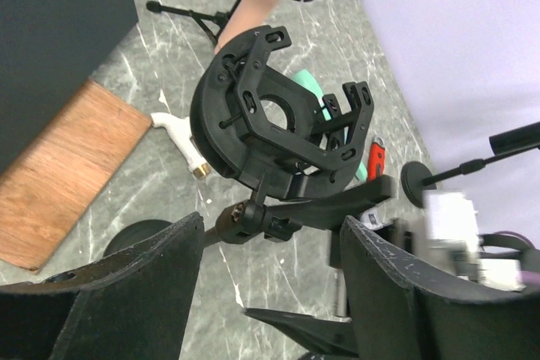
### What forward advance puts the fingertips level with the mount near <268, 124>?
1.7 inches.

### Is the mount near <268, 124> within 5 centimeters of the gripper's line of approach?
Yep.

